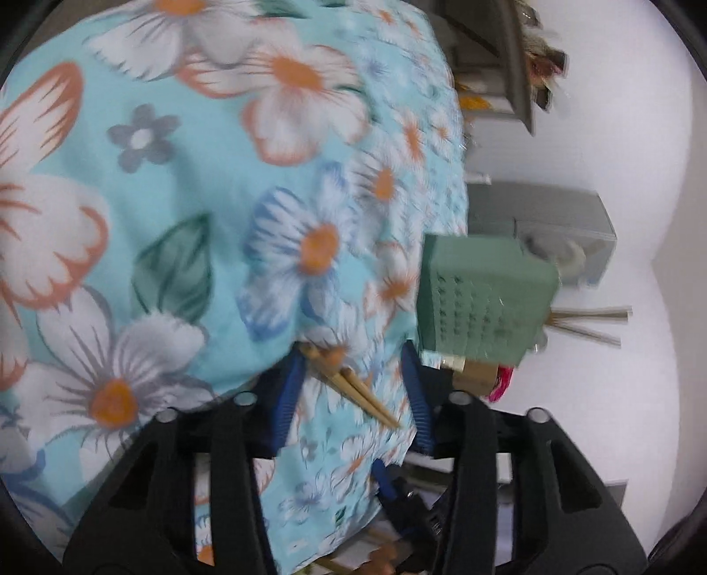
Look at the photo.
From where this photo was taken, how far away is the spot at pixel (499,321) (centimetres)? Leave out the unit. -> 24.9
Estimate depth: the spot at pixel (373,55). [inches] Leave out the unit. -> 4.9
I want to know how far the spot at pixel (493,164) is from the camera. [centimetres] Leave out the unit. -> 196.9
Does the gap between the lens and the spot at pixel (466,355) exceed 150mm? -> yep
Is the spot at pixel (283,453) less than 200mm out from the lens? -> yep
